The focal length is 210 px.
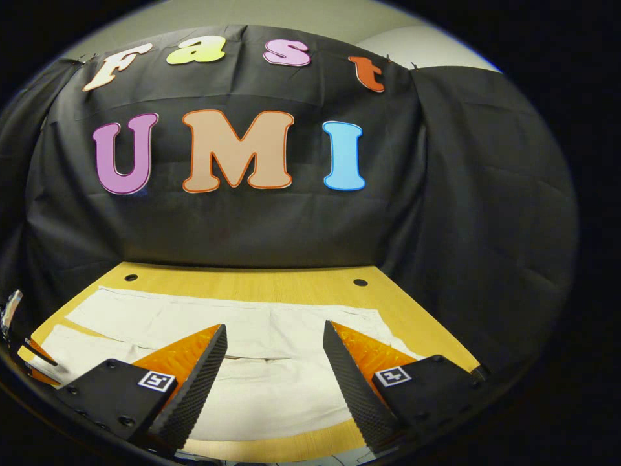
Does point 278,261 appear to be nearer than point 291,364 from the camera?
No

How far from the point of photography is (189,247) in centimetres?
65.6

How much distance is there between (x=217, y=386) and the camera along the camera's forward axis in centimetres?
23.2

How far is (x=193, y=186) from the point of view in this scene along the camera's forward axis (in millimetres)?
591

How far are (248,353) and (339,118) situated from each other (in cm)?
90.1

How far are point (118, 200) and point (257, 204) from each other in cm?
53.8

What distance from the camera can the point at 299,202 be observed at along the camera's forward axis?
73.0 cm

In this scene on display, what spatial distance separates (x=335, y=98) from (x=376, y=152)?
1.009 ft

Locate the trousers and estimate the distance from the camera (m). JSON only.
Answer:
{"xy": [271, 388], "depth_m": 0.259}

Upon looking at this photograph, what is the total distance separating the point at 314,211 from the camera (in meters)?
0.750

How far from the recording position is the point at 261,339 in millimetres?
389

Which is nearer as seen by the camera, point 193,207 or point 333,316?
point 333,316

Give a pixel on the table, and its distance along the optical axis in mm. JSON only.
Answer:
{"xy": [258, 288], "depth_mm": 621}

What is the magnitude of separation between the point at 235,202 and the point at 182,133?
1.111 feet

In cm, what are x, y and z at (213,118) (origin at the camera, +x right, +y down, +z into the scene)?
(-30.1, -44.7, 54.5)

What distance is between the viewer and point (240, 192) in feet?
2.161

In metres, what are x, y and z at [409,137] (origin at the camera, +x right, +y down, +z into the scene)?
(0.498, -0.507, 0.817)

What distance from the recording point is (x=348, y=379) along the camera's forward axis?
0.092m

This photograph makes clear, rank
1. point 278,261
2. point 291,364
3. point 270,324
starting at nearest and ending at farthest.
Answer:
point 291,364, point 270,324, point 278,261
